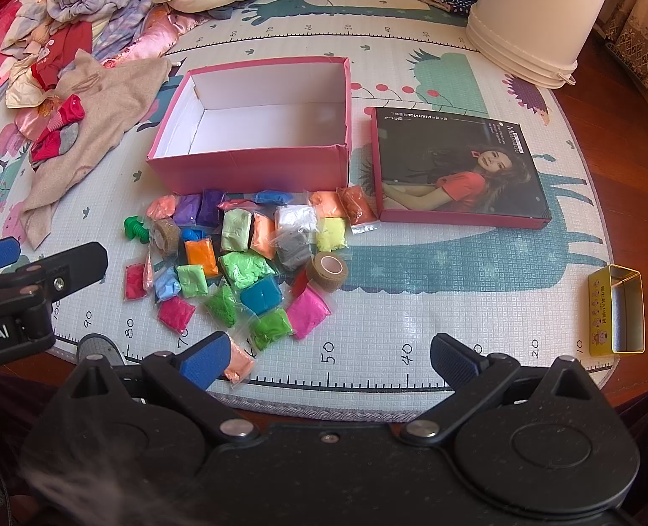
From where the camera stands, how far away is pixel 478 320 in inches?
15.49

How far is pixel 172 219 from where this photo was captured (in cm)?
42.2

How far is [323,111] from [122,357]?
53.2 cm

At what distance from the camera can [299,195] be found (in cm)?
46.3

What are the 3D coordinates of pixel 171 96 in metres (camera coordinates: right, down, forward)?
(-0.348, -0.377, 0.579)

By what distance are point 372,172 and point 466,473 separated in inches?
18.74

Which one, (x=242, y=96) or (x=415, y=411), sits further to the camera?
(x=242, y=96)

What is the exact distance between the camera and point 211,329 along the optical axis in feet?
1.332

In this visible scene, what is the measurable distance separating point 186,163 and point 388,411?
42.5 centimetres

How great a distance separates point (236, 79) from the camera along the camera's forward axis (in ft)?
1.551

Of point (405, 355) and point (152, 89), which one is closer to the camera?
point (405, 355)

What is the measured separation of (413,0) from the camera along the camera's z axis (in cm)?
70.9

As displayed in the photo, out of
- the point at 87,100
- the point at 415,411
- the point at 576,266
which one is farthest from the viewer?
the point at 87,100

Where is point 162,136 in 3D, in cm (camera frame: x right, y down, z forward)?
(-24.7, -19.3, 40.7)

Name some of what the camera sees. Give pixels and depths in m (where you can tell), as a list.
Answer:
- green toy bolt (137, 229): 0.441 m
- gold tin (620, 312)
- play mat (455, 286): 0.412 m

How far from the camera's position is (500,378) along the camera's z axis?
72 mm

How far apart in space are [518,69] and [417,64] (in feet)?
0.887

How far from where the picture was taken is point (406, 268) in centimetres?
42.4
